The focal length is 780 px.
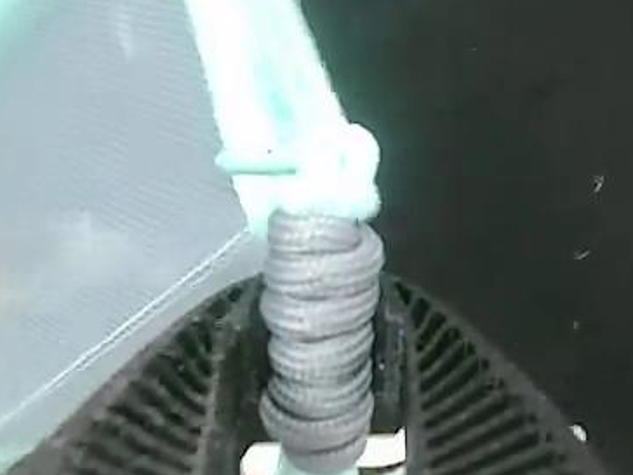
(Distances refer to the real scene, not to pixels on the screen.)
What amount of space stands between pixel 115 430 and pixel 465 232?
0.820 feet

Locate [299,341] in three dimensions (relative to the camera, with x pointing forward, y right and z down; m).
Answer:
(0.120, -0.002, 0.016)

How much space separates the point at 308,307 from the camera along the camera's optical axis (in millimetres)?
119

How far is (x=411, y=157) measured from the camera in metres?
0.330

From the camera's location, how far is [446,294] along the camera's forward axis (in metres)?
0.329

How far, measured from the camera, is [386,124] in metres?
0.330

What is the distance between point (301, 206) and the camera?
0.123 metres

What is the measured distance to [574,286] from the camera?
13.24 inches

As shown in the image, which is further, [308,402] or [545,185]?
[545,185]

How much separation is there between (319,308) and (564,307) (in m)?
0.242

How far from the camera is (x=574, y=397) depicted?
333 mm

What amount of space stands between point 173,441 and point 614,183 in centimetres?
29.2

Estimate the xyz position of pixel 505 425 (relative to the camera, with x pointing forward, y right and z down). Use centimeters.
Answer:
(9.7, 2.3, 2.3)

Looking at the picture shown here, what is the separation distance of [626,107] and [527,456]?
29.2 centimetres

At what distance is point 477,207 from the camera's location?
333 mm

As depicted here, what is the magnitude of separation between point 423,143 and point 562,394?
0.123 m

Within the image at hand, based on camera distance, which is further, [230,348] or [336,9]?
[336,9]

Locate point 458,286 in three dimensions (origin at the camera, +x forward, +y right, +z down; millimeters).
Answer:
(329, 60, 21)

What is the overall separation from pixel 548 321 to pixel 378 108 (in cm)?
11.8

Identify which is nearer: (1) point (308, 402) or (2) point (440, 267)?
(1) point (308, 402)

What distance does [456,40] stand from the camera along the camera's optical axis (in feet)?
1.106
